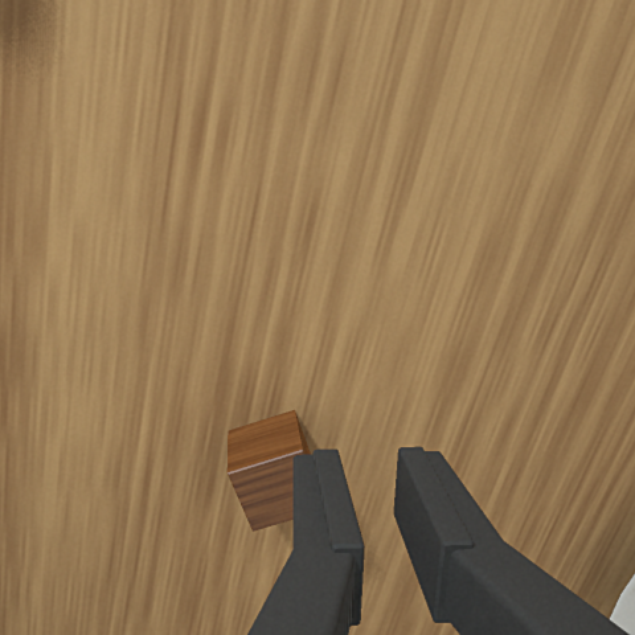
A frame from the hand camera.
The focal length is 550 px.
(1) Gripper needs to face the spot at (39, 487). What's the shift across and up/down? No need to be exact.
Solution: Left by 4 in / down by 3 in.
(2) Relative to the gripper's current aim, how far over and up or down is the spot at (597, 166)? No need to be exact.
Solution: Right by 4 in / up by 2 in.
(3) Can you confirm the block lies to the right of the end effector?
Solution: Nope.
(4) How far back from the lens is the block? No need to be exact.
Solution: 8 in.
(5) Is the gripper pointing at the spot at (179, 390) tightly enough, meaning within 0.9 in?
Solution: Nope.
